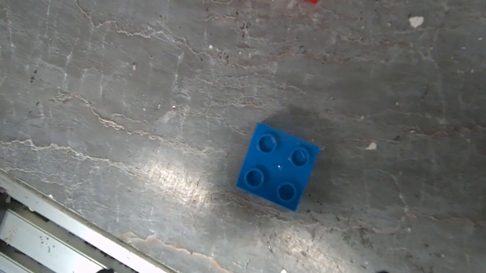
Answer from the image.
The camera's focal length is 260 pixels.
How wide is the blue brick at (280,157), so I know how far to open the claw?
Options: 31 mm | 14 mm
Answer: 31 mm
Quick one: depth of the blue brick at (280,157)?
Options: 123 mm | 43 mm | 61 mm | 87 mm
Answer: 123 mm
